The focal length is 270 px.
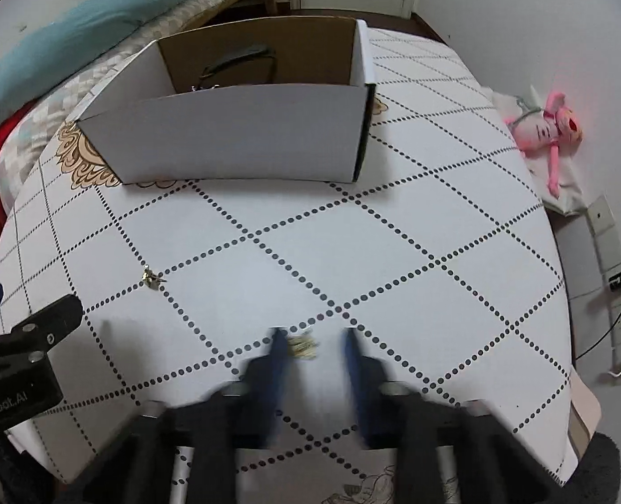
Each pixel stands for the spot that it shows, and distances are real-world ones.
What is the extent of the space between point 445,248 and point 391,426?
4.38 inches

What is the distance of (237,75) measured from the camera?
0.204m

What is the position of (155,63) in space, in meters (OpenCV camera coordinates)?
(-0.137, -0.170, 0.171)

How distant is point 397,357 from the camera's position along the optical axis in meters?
0.123

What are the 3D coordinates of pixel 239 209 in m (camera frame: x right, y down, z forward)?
(-0.042, -0.026, 0.160)

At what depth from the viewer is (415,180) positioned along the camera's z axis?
0.169 m

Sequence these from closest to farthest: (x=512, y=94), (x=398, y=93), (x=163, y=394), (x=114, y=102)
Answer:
(x=163, y=394)
(x=114, y=102)
(x=398, y=93)
(x=512, y=94)

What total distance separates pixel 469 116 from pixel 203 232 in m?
0.249

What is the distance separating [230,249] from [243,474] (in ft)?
0.398

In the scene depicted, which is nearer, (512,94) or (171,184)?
(171,184)

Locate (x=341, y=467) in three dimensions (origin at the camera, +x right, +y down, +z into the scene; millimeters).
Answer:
(15, 102, 100)

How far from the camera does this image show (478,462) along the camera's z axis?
0.044 m

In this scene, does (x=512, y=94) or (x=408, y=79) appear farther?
(x=512, y=94)

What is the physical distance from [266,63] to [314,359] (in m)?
0.230

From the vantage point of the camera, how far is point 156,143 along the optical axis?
0.452ft

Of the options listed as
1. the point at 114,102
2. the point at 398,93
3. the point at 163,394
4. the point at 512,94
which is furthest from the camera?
the point at 512,94

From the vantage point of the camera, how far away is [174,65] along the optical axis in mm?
188

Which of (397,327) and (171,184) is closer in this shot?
(397,327)

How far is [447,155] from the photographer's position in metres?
0.180

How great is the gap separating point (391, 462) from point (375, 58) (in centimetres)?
35.8

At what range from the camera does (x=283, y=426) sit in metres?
0.110

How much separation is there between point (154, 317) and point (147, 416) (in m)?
0.081

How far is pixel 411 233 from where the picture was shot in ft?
0.499
